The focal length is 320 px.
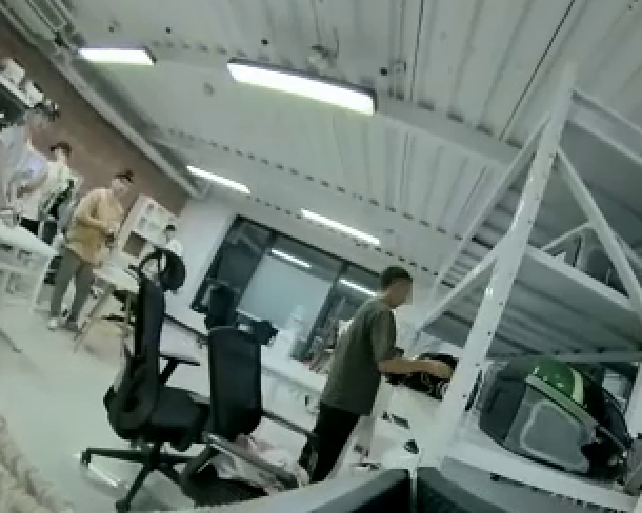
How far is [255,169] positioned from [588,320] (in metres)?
4.708

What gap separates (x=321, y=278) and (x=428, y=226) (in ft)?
6.641

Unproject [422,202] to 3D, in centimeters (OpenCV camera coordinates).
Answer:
(114.7, -65.3, 361.5)

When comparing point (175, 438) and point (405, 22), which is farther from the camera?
point (405, 22)

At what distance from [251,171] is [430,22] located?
3560 mm

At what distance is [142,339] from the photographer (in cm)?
149.3

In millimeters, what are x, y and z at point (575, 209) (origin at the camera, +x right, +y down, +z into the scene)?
(865, -204, 890)

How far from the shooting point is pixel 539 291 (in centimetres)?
68.0

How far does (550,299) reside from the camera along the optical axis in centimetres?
69.1

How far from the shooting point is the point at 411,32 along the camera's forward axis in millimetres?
1770

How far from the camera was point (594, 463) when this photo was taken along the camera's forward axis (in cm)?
46.6

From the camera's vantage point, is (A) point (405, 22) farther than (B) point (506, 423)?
Yes

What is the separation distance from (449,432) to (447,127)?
2.269m

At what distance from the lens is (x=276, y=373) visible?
6.978 feet

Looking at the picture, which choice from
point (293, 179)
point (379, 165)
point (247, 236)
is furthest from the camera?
point (247, 236)

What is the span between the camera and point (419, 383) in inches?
58.11

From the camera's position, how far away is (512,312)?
0.944 m

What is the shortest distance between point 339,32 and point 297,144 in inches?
72.25

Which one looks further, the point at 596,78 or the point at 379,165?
the point at 379,165

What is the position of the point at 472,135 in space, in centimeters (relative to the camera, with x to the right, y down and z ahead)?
(105.8, -93.3, 214.3)

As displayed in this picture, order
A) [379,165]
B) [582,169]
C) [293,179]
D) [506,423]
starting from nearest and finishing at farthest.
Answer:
[506,423] < [582,169] < [379,165] < [293,179]

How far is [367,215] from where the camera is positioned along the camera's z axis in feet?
14.177

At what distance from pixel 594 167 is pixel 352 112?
2395mm
